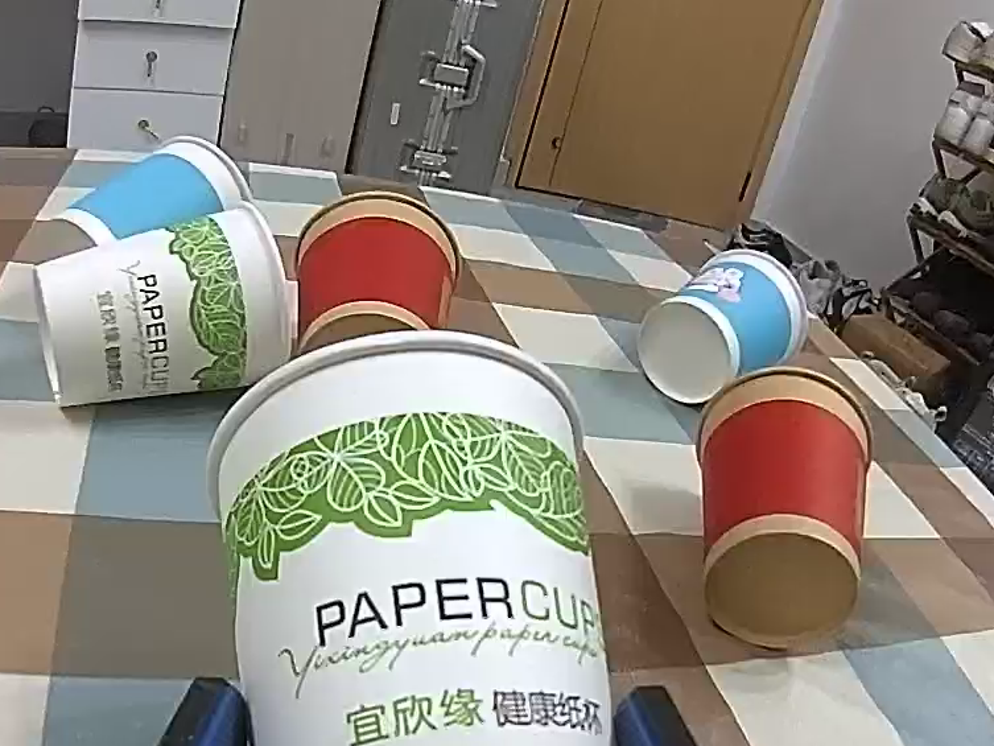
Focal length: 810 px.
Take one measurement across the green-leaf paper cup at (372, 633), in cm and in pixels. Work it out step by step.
Actual span ~ 5.9 cm
Edges: (234, 651), (598, 604)
Span in the image = sqrt((598 - 234)**2 + (651 - 604)**2) = 367 px
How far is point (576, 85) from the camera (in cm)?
232.8
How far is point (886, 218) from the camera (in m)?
2.239
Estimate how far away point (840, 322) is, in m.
1.946
